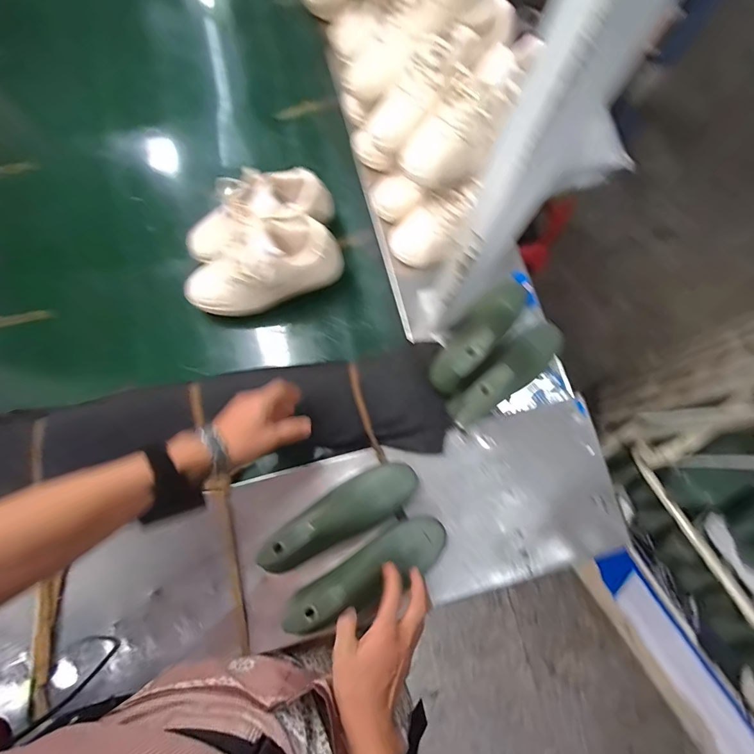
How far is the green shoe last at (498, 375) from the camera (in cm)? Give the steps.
Edge pixels: (456, 424), (556, 327)
Physical span across the line of sight ≈ 21.8 cm
Span in the image = √((556 - 456)² + (424 - 327)²) = 139 px
Focal length ≈ 400 px
Distance = focal length · physical span / span in the image = 400 · 21.8 / 139 = 62.7 cm
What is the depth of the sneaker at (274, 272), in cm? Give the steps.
Edge pixels: (184, 296), (334, 236)
Physical span across the line of sight ≈ 27.6 cm
Span in the image = √((334 - 184)² + (296 - 236)²) = 162 px
Distance = focal length · physical span / span in the image = 400 · 27.6 / 162 = 68.1 cm
